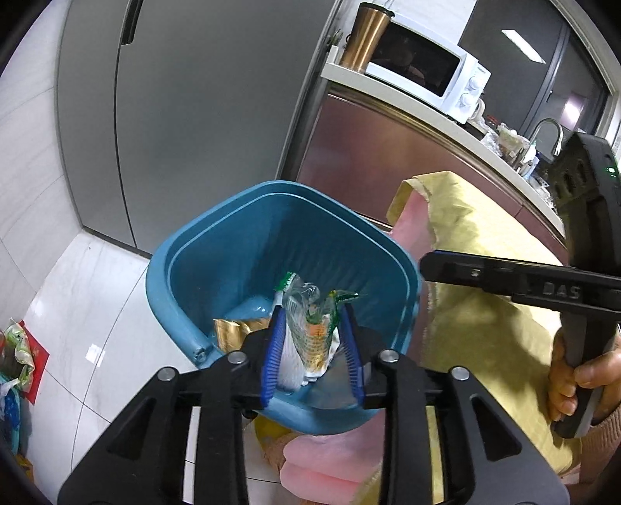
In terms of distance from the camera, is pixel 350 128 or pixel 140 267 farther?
pixel 140 267

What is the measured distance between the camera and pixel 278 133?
46.2cm

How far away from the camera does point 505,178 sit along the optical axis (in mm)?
526

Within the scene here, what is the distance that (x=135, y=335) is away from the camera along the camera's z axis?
0.63m

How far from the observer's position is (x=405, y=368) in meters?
0.07

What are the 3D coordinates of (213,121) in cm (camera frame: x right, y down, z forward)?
(-22.0, -28.7, 44.6)

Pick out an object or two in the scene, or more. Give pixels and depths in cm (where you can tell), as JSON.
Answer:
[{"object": "blue square plastic trash bin", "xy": [167, 272], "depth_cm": 13.8}, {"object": "counter", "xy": [388, 89], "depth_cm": 43.8}, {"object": "crumpled clear-and-green snack wrapper", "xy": [314, 330]}, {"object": "white microwave", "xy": [427, 70], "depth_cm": 51.7}, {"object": "pink cushion", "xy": [411, 217], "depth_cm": 42.4}]

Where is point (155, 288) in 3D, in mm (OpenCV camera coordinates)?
(-93, 23, 118)

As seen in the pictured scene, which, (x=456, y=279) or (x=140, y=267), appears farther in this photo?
(x=140, y=267)

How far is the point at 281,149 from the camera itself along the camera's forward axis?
0.49 metres

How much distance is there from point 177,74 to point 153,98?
9.6 centimetres

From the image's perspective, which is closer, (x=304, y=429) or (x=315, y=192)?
(x=304, y=429)

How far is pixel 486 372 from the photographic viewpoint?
0.11m

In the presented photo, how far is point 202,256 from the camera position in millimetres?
195

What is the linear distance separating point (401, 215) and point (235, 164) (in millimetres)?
393

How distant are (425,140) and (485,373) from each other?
566mm

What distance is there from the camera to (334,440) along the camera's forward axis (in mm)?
189

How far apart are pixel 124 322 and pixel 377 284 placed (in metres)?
0.88
